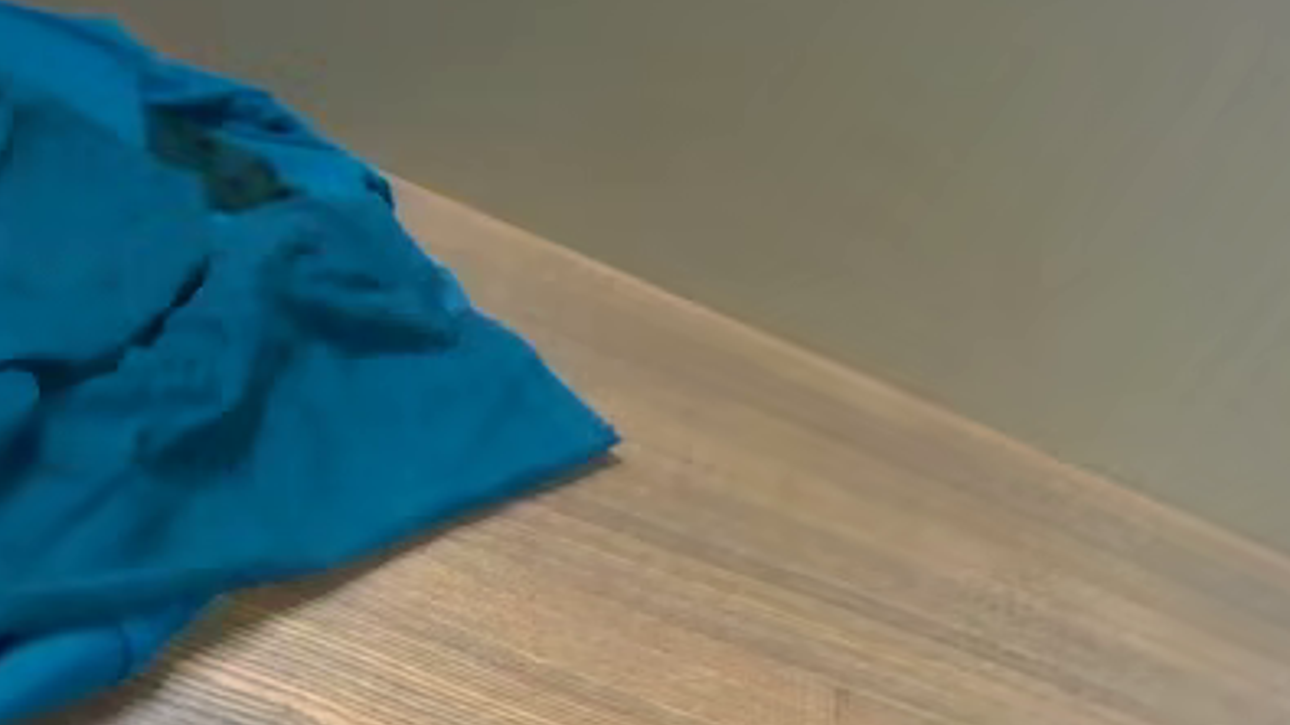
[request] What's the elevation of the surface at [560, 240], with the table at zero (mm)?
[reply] About 0 mm.
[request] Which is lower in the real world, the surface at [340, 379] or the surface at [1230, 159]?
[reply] The surface at [340, 379].
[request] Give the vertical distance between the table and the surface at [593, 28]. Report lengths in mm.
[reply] About 119 mm.
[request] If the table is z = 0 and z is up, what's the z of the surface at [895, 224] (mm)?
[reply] About 91 mm.
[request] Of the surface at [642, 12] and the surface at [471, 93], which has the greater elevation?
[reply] The surface at [642, 12].
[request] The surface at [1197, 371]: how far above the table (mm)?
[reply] About 86 mm.
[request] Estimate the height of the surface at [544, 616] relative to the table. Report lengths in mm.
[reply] About 0 mm.
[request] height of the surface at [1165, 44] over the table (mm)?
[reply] About 232 mm.
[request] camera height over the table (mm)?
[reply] About 244 mm.
